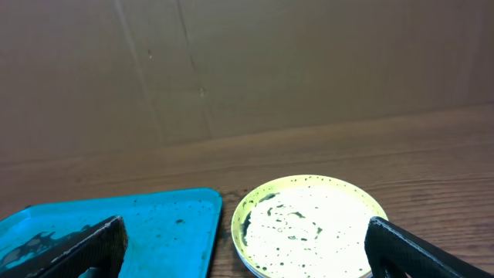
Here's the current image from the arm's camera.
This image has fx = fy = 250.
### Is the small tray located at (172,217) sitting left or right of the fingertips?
Left.

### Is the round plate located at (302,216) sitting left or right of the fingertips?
Right.

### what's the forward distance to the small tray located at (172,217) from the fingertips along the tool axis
~23.3 centimeters.

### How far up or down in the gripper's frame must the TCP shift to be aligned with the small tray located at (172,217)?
20.6 centimeters down.

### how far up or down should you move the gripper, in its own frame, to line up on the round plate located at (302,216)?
16.2 centimeters down.

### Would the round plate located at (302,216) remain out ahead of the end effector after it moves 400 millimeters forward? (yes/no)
No.

